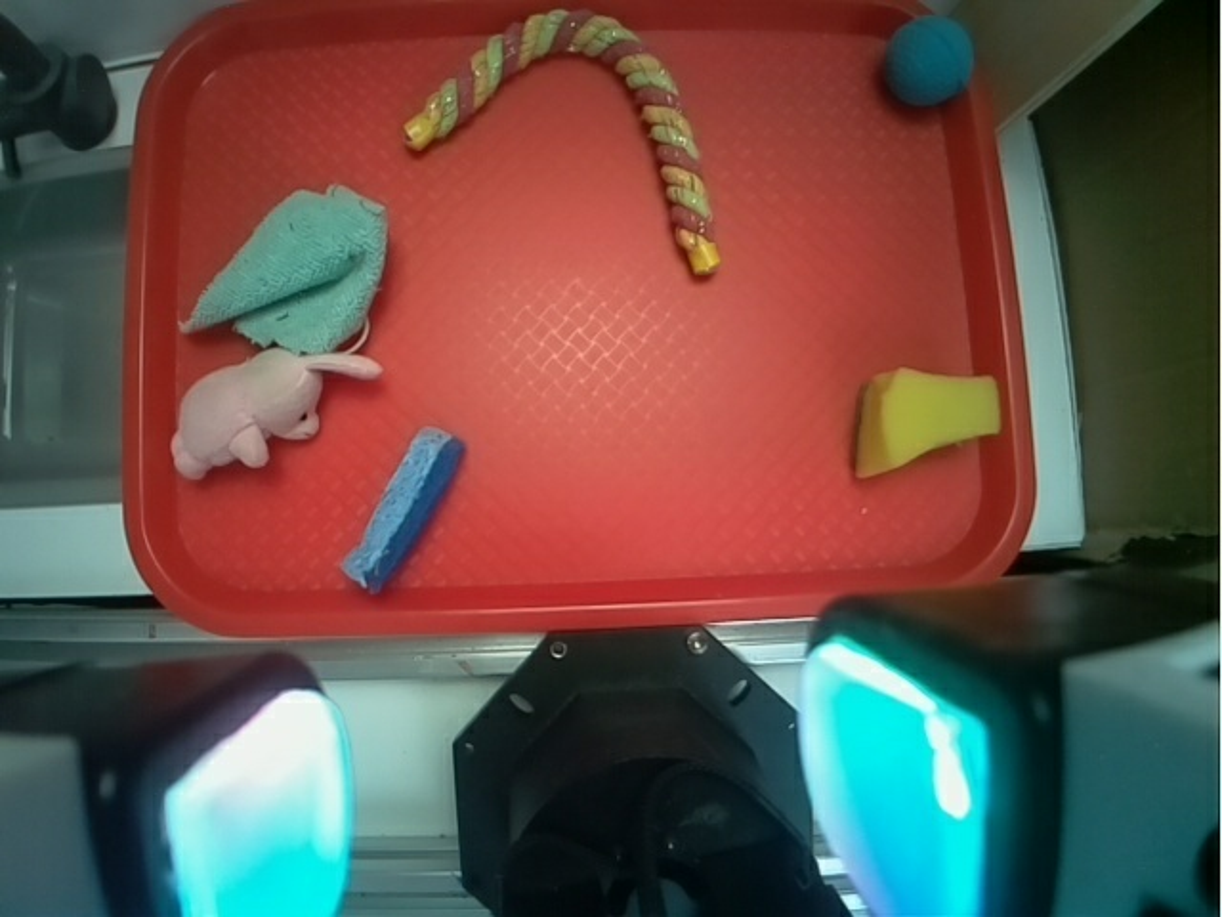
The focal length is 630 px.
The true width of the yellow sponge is 3.8 cm.
